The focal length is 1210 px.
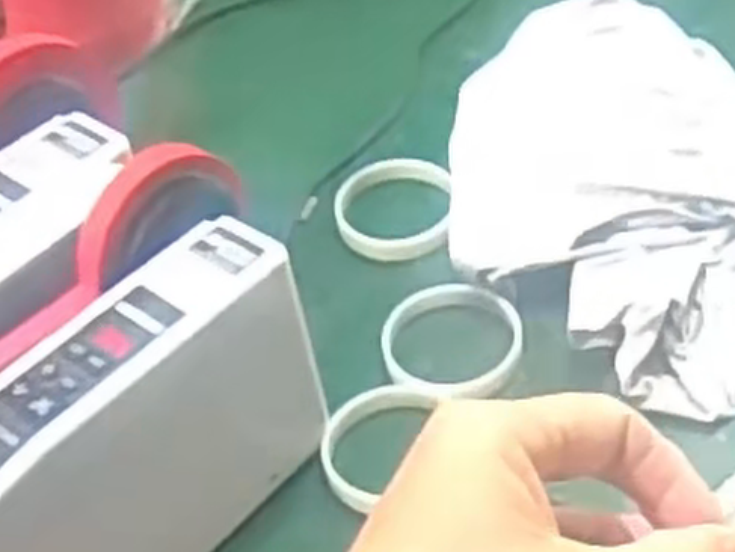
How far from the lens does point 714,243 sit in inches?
29.03

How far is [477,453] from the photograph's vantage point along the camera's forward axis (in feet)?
0.812

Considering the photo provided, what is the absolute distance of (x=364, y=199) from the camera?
0.827 m

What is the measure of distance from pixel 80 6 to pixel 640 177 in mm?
439

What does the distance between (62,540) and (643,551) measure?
1.227 feet

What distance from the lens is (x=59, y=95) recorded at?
72.2 centimetres

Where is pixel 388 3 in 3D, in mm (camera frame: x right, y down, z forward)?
(18, -225, 1018)

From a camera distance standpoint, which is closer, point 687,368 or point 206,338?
point 206,338

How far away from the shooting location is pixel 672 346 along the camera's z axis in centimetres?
69.5

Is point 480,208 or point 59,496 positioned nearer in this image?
point 59,496

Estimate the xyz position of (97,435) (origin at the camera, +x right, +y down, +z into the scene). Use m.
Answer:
(-0.121, 0.072, 0.553)

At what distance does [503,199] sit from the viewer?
77.8cm

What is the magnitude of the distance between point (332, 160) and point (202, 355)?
0.328 metres

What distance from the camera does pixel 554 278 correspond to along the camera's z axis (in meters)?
0.744

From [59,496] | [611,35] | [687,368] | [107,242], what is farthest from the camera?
[611,35]

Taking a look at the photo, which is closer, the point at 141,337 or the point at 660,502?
the point at 660,502

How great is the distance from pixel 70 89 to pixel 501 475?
545 millimetres

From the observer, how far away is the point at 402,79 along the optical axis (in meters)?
0.946

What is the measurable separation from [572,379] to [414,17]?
413mm

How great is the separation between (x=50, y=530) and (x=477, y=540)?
0.357m

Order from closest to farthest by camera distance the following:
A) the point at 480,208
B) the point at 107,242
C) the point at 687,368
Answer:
the point at 107,242
the point at 687,368
the point at 480,208

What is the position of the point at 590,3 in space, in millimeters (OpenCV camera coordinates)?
(163, -199, 887)

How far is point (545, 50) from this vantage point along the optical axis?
869 millimetres
